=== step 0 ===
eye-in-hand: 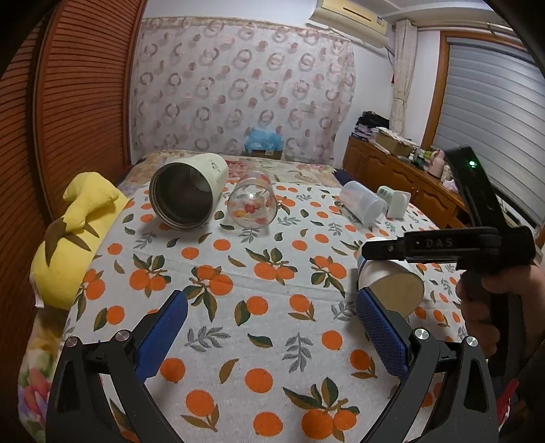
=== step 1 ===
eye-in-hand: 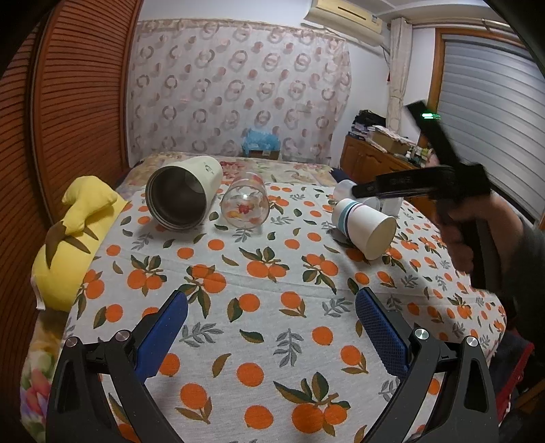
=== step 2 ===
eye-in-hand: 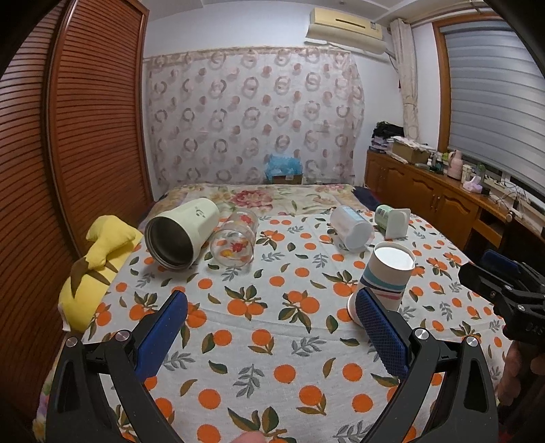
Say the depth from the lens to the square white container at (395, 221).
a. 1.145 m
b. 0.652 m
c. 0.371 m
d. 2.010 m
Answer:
c
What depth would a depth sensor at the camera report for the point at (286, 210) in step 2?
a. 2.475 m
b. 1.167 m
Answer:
b
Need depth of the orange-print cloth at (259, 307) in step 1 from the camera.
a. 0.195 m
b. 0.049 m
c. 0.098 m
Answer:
a
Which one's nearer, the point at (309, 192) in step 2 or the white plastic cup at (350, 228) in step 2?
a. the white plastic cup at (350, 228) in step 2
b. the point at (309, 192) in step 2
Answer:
a
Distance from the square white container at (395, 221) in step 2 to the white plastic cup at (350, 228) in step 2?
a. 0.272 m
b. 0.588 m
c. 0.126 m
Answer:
c
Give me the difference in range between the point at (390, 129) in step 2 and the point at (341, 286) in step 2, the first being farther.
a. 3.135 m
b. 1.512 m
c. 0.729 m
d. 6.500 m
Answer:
b
